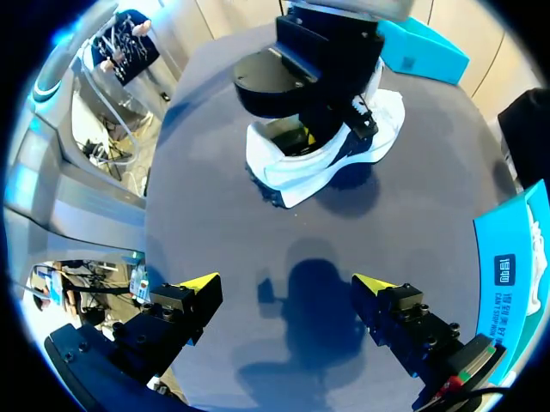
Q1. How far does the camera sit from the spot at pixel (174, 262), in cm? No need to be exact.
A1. 26

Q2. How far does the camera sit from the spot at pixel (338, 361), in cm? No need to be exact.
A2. 19

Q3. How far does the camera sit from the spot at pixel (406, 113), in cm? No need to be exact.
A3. 27

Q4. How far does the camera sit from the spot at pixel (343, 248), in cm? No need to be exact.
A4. 23

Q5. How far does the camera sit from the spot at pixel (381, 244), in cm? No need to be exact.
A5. 23

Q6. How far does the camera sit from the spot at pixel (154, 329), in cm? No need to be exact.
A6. 4

